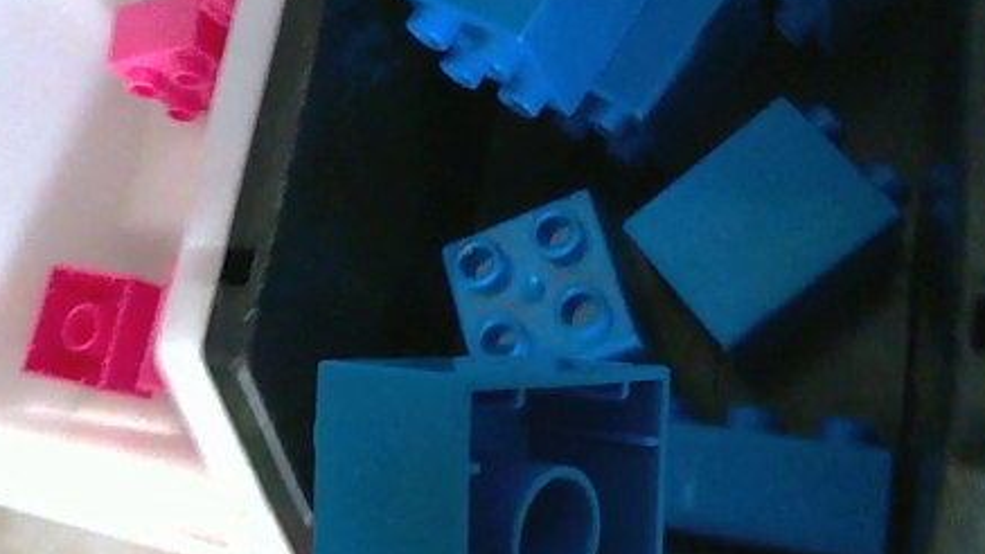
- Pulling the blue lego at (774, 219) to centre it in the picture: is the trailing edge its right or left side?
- Right.
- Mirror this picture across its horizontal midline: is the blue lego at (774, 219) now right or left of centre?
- Right.
